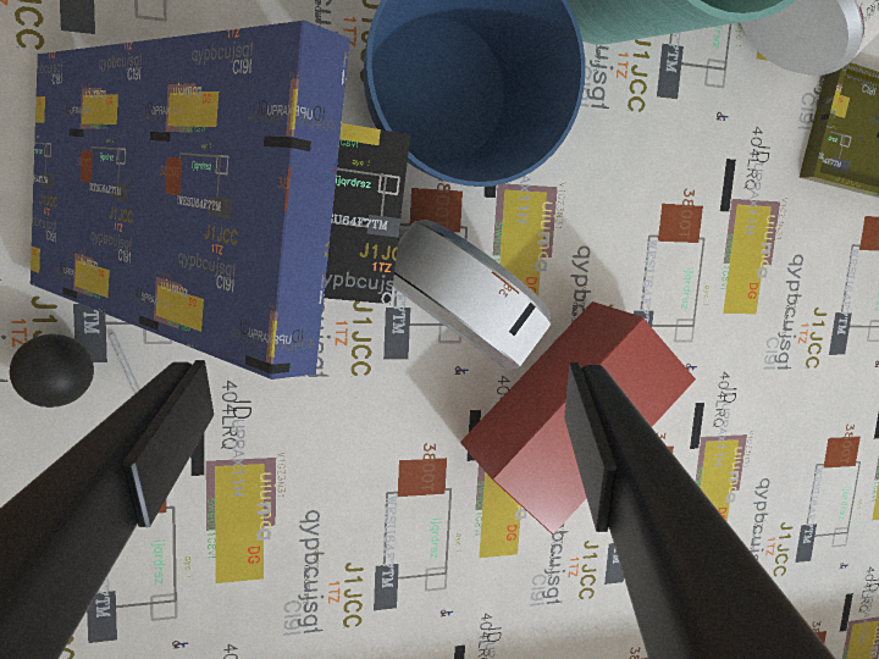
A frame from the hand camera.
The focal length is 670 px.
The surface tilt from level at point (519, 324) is 21 degrees.
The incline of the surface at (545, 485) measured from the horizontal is 0 degrees.
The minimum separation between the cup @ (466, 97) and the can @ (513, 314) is 20 millimetres.
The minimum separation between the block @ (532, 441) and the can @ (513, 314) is 31 millimetres.
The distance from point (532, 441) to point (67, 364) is 224 millimetres.
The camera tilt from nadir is 19 degrees.
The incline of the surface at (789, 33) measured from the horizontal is 90 degrees.
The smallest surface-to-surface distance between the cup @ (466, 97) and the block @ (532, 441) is 101 millimetres.
